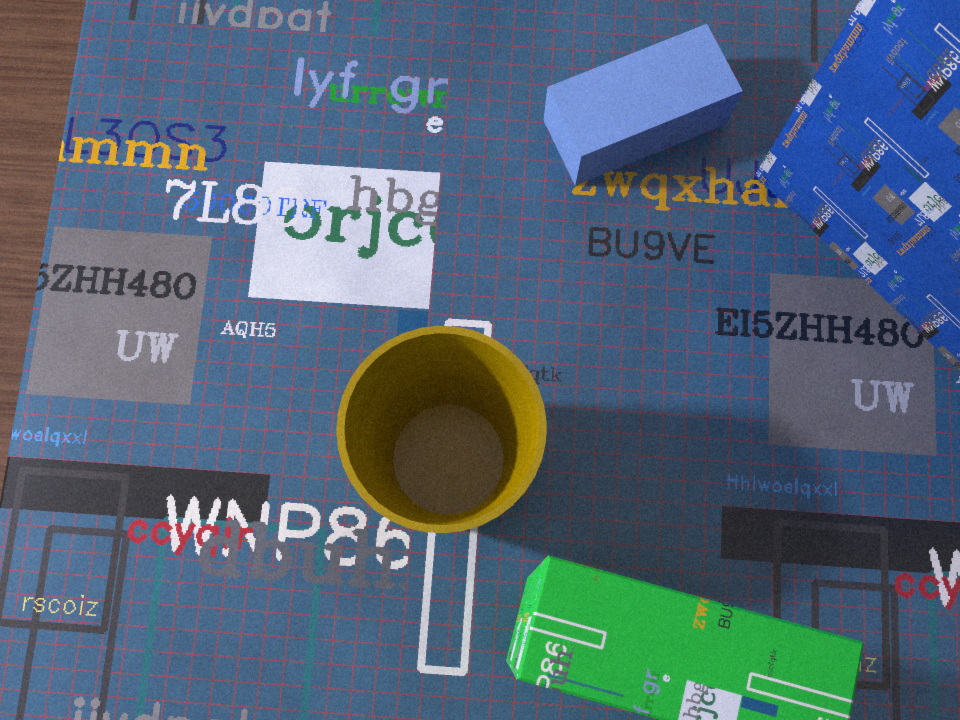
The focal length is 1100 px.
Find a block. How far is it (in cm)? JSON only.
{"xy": [641, 104], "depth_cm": 50.3}
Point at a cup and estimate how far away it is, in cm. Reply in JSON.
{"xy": [441, 429], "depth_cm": 49.8}
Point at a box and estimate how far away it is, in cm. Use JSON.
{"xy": [675, 651], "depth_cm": 32.0}
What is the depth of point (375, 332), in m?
0.513
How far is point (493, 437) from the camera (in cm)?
49.7
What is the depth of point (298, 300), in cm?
51.7
